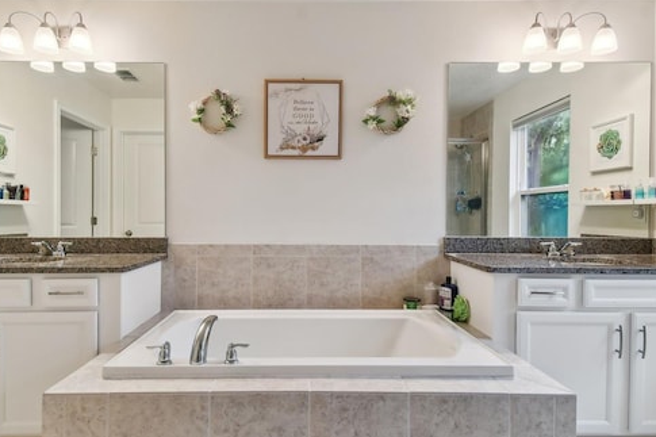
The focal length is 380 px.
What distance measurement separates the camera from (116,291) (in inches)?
68.1

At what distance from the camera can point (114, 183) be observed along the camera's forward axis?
2.20m

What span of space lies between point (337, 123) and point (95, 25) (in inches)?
62.1

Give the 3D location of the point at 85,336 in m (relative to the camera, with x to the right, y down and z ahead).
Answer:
(-1.14, 0.55, 1.70)

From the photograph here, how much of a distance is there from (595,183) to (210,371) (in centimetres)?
244

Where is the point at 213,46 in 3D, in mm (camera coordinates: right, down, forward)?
(-699, -1036, 2230)

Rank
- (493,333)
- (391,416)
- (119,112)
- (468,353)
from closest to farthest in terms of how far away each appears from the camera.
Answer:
(391,416) → (468,353) → (493,333) → (119,112)

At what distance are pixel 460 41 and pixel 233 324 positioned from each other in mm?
2124

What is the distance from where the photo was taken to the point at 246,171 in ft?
7.43

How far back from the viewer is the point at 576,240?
2.42 metres

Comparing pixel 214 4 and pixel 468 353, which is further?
pixel 214 4

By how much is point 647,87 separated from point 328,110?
1.93 metres

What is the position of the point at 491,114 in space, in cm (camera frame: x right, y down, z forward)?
(98, -63, 236)

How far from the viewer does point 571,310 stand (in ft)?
6.17

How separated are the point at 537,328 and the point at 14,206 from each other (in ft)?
9.87

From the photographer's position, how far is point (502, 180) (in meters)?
2.38

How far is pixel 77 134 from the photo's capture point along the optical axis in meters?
2.20

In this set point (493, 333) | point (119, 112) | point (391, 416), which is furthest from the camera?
point (119, 112)

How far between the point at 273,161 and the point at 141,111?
2.80 feet

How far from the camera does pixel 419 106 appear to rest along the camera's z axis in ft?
7.62

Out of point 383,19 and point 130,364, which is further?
point 383,19

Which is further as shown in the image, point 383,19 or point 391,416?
point 383,19

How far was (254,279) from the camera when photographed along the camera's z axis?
2.27 meters
